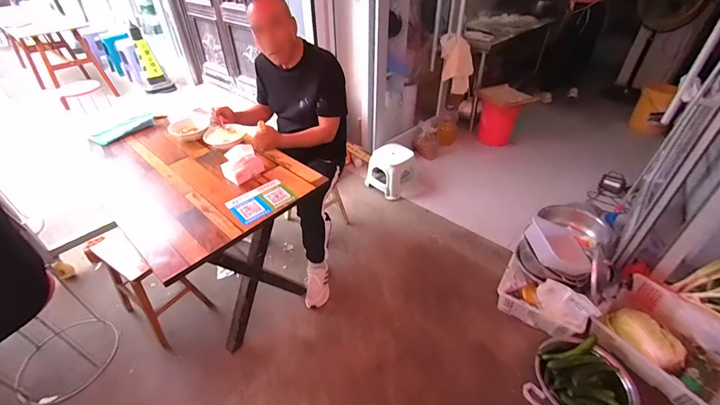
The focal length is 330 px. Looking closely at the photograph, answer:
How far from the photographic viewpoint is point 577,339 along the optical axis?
1.383 metres

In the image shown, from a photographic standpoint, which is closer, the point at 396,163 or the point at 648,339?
the point at 648,339

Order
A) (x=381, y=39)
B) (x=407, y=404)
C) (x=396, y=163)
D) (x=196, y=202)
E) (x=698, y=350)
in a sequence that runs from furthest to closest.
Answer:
(x=396, y=163) > (x=381, y=39) > (x=698, y=350) > (x=407, y=404) > (x=196, y=202)

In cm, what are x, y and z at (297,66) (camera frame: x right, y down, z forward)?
(-27.7, -60.5, 146.5)

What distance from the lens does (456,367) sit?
1.372 metres

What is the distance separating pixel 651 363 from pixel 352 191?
174.3cm

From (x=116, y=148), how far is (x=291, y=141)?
76.4 centimetres

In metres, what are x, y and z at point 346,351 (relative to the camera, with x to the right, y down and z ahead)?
(-0.060, 0.645, 1.428)

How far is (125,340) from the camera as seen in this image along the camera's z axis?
5.035 ft

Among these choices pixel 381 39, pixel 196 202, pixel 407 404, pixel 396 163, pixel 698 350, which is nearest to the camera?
pixel 196 202

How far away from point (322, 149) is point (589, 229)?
1.599m

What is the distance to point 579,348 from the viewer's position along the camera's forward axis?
1.306 m

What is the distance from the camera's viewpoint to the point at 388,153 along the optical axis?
2.216m

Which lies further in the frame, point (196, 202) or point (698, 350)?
point (698, 350)

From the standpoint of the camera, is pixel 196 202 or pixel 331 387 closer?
pixel 196 202

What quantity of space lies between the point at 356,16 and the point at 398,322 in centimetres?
187.1

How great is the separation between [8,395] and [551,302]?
225.2 cm

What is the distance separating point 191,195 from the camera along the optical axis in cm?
113.5

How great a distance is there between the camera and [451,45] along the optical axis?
235.7 cm

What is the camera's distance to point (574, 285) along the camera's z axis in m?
1.431

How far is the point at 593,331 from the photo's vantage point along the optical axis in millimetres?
1401

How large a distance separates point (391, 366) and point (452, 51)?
6.906 ft

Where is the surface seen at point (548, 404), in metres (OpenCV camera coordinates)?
(0.728, 0.779, 1.270)
